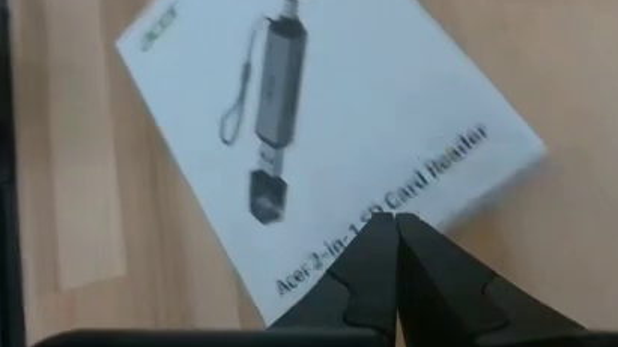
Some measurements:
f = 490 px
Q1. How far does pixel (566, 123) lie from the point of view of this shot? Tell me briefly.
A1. Relative to the camera, pixel (566, 123) sits at a depth of 11.4 centimeters.

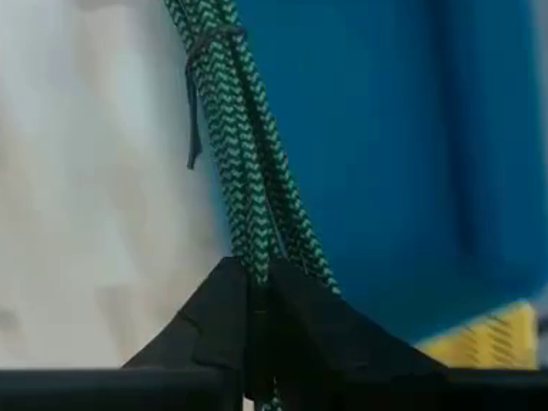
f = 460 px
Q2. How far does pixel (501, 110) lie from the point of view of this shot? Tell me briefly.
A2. Relative to the camera, pixel (501, 110) sits at a depth of 29.3 centimeters.

